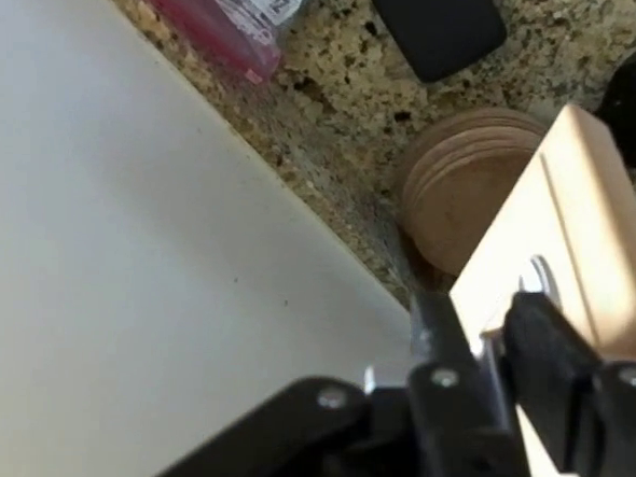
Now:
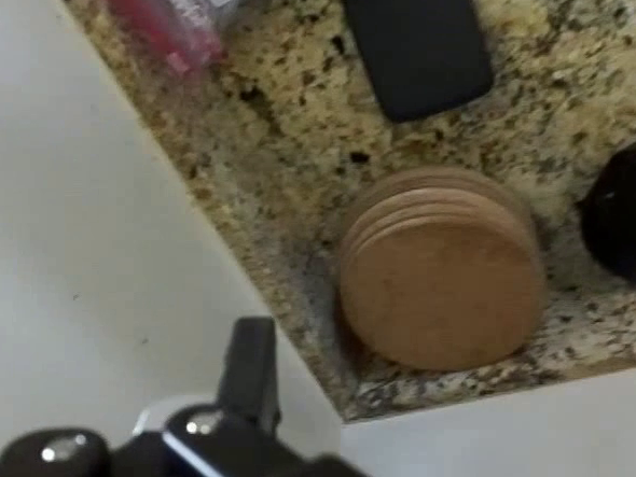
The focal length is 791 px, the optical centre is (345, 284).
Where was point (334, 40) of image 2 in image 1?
[367, 25]
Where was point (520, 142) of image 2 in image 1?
[534, 75]
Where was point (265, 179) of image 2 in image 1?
[328, 151]
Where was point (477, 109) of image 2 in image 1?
[494, 56]
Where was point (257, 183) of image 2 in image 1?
[323, 156]
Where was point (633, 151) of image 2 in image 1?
[630, 64]
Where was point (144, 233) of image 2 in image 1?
[259, 219]
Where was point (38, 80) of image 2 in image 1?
[163, 119]
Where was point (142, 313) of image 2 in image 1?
[275, 283]
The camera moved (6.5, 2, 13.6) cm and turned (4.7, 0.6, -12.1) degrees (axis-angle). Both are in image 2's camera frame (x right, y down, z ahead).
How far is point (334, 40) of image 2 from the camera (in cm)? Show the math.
Match in image 1: (367, 25)
Lens distortion: small
Corrected for the turn = (367, 25) rotated by (-4.7, -0.6, 12.1) degrees = (404, 104)
Disparity in x = 404 - 334 = 70 px
Pixels from centre = 404 - 345 = 59 px
Depth = (focal length * move right - pixels from centre * move ahead) / disparity = (791 * 6.5 - 59 * 13.6) / 70 = (5141.5 - 802.4) / 70 = 4339.1 / 70 = 62.0 cm
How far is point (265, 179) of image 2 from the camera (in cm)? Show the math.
Match in image 1: (328, 151)
Lens distortion: small
Corrected for the turn = (328, 151) rotated by (-4.7, -0.6, 12.1) degrees = (341, 215)
Disparity in x = 341 - 265 = 76 px
Pixels from centre = 341 - 345 = -4 px
Depth = (focal length * move right - pixels from centre * move ahead) / disparity = (791 * 6.5 - (-4) * 13.6) / 76 = (5141.5 - (-54.4)) / 76 = 5195.9 / 76 = 68.4 cm
